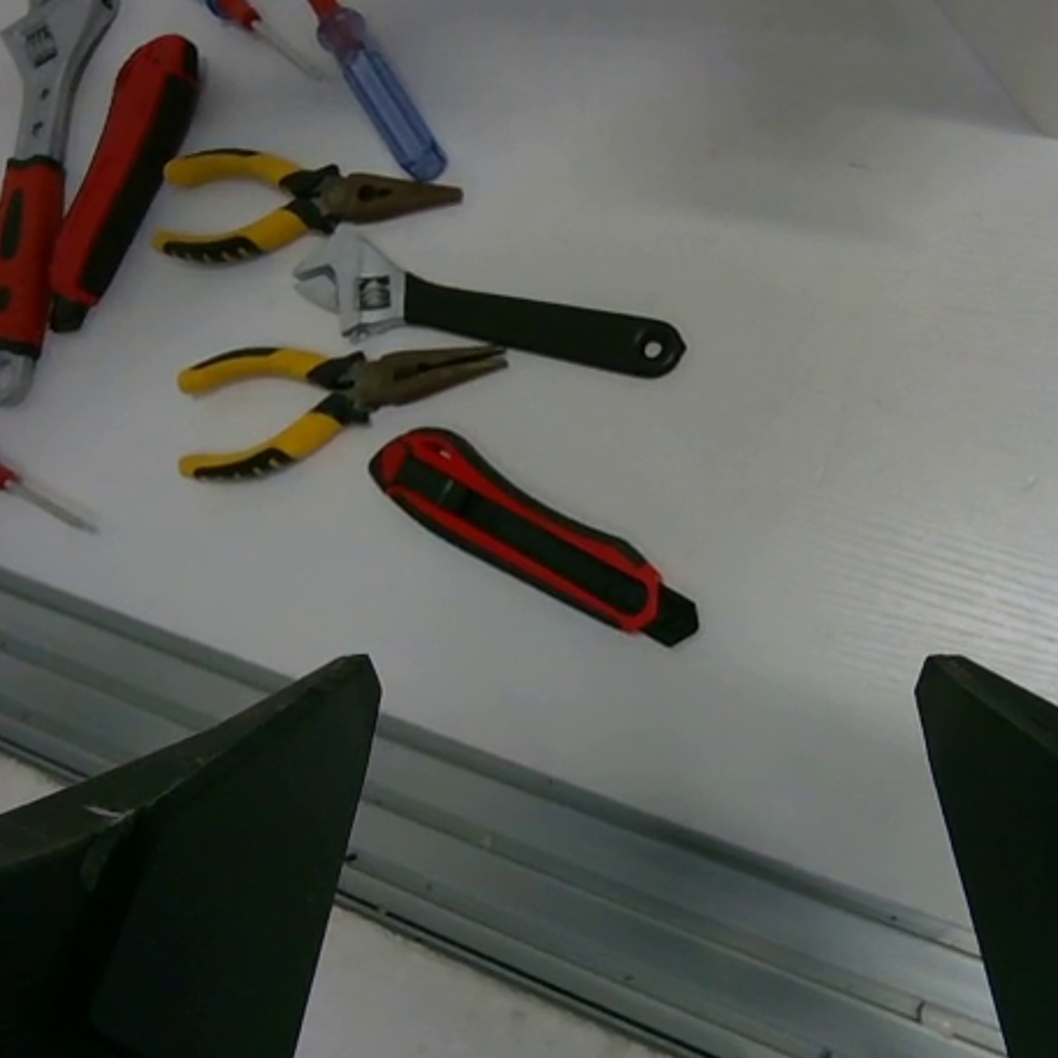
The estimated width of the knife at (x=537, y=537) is 3.2 cm.
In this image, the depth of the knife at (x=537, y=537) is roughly 36.6 cm.
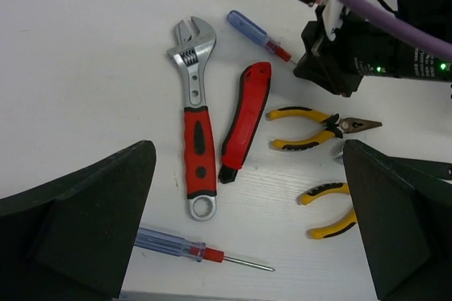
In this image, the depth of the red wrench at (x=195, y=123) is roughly 37.2 cm.
